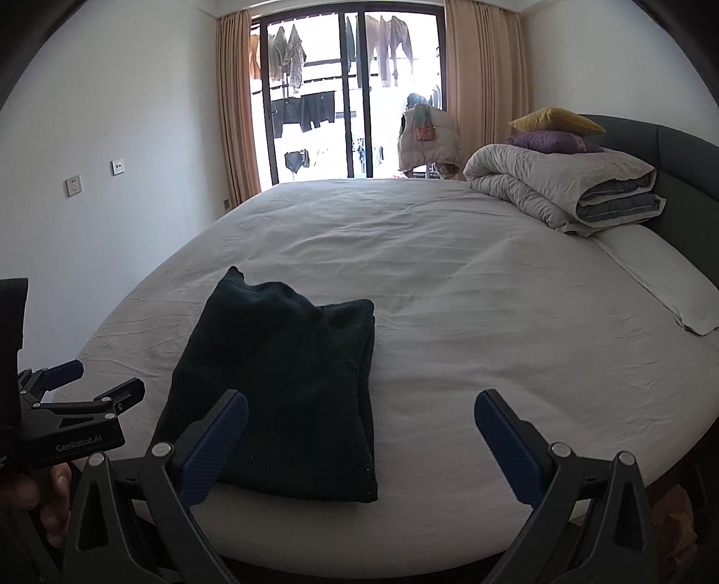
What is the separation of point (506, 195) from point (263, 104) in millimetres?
2837

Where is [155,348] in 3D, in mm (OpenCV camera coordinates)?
(-312, 56, 338)

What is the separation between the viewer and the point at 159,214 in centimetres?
129.8

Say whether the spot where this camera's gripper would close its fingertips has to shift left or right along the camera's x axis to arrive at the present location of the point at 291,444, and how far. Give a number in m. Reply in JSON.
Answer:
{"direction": "left", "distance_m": 0.057}

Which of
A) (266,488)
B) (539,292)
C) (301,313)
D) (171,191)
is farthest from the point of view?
(171,191)

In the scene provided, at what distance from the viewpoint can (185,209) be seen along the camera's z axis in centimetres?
158.2

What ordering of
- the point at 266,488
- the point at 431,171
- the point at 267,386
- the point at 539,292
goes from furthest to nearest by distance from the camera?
the point at 431,171 → the point at 539,292 → the point at 267,386 → the point at 266,488

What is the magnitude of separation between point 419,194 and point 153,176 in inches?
60.48

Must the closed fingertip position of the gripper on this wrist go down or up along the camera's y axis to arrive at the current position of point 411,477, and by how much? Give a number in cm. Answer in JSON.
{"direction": "down", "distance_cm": 10.6}

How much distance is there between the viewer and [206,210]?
74.04 inches

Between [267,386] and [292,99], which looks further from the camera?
[292,99]

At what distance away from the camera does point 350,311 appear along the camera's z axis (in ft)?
1.138

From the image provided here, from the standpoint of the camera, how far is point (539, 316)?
1.294 ft

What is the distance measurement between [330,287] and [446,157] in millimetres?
2014

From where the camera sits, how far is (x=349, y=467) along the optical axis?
189 millimetres

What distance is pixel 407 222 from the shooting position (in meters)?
0.772

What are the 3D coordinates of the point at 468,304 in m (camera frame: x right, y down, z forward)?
(0.177, -0.013, 0.420)

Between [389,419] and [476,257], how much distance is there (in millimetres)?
461

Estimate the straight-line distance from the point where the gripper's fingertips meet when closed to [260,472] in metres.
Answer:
0.139

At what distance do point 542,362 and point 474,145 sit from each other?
7.815 ft

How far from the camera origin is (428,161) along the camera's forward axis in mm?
1943

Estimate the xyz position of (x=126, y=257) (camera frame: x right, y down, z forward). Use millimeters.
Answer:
(-1227, -291, 1055)

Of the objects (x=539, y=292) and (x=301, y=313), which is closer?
(x=301, y=313)

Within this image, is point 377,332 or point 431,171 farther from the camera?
point 431,171

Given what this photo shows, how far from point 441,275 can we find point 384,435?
349mm

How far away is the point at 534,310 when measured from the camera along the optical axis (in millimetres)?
408

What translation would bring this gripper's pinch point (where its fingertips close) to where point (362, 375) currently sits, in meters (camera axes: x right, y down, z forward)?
(0.004, 0.026, 0.141)
